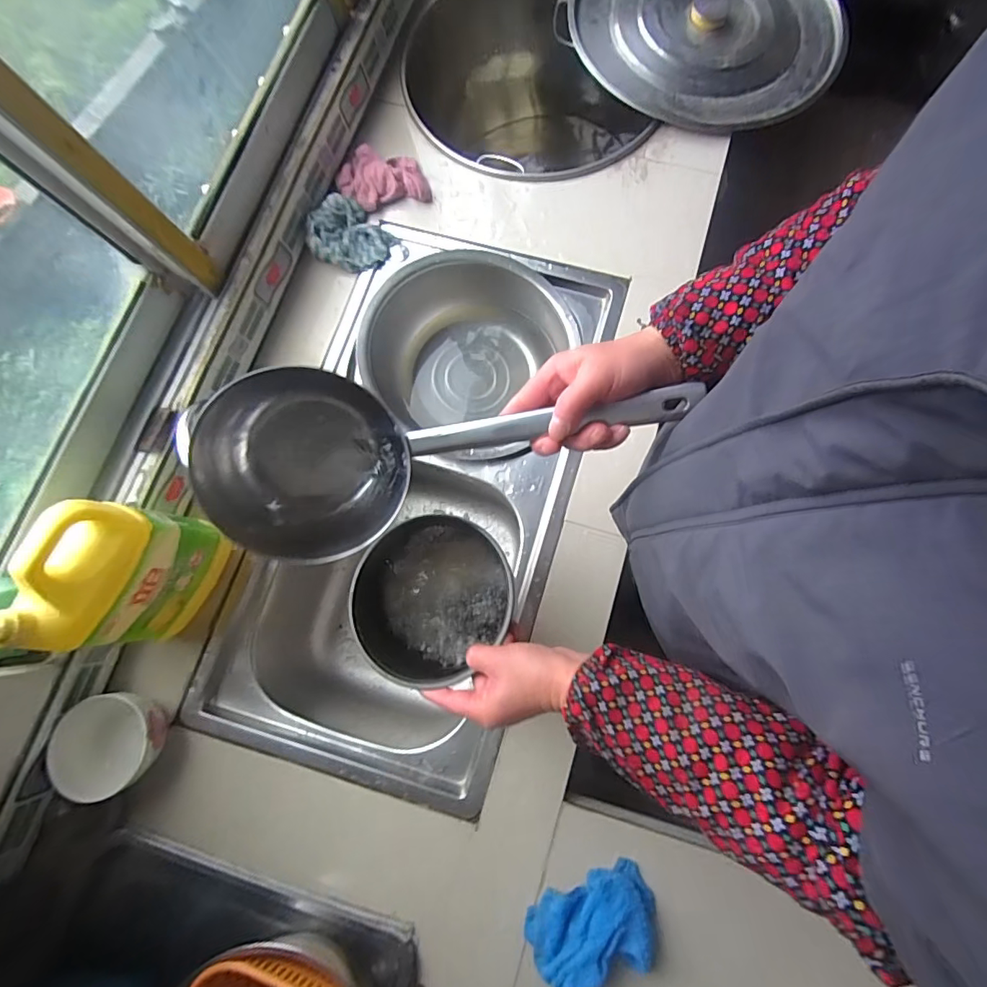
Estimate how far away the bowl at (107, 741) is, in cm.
56.9
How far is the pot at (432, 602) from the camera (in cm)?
51.7
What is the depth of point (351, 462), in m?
0.321
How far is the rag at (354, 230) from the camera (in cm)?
72.9
